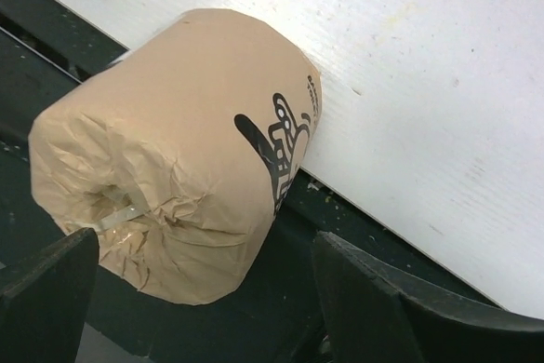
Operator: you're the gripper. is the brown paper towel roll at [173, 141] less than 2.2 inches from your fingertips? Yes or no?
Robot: Yes.
